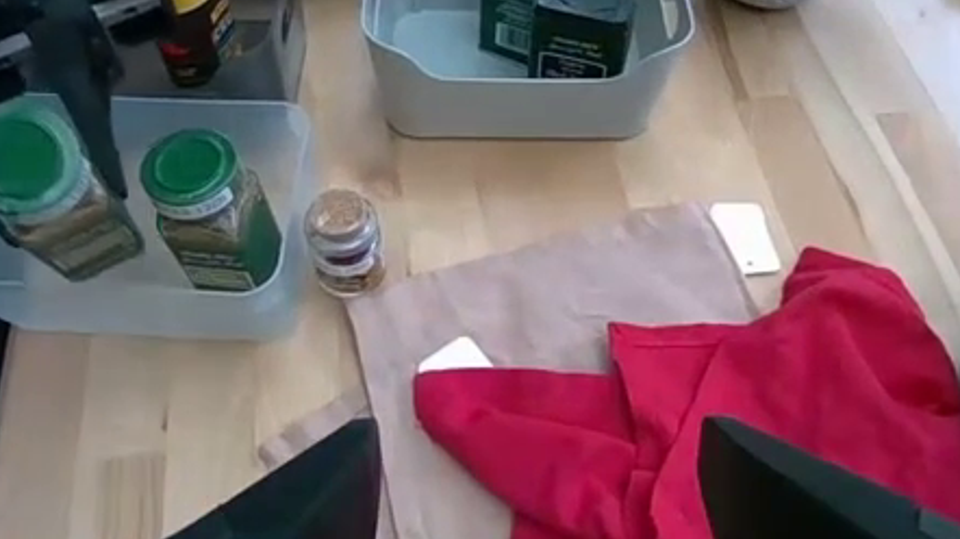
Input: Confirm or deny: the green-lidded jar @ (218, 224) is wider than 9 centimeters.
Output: No
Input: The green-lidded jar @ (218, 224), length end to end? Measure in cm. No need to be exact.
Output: Approx. 8 centimeters
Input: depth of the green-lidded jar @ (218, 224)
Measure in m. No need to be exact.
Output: Approx. 0.33 meters
